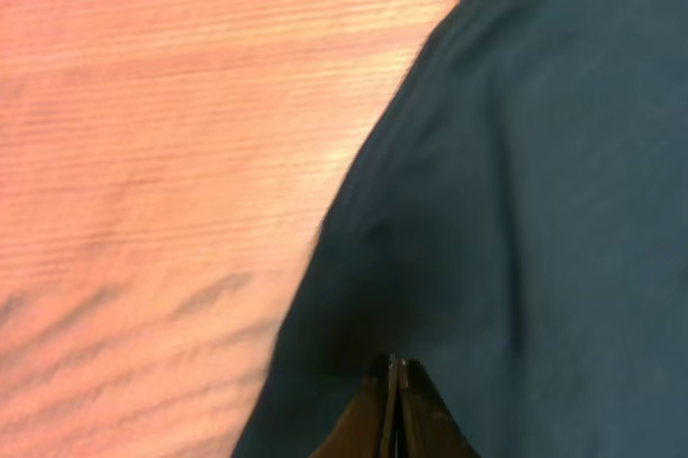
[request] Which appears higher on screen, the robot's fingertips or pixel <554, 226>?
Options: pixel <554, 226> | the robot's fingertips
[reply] pixel <554, 226>
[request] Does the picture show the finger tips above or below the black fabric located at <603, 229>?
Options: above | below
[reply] below
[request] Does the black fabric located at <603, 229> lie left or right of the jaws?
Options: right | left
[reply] right
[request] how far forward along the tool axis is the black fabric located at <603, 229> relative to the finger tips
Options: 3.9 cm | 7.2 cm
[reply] 7.2 cm
